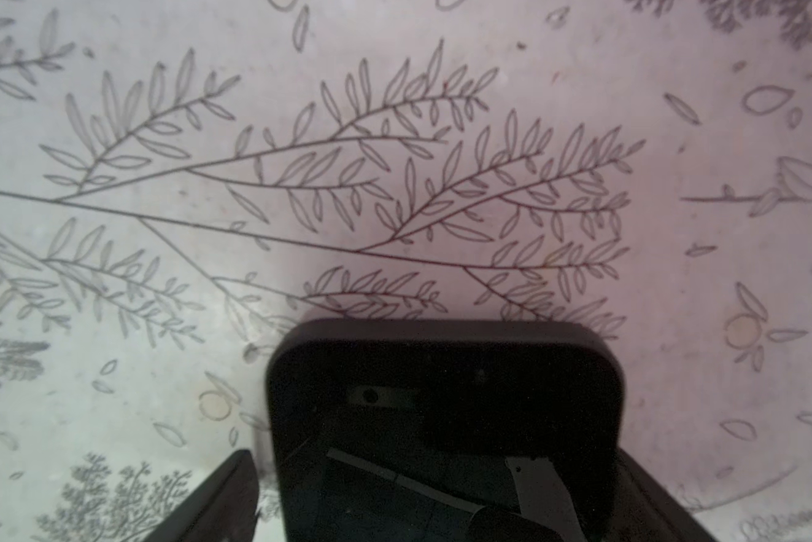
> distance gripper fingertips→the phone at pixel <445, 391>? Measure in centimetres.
The phone at pixel <445, 391> lies roughly 2.6 centimetres from the fingertips.
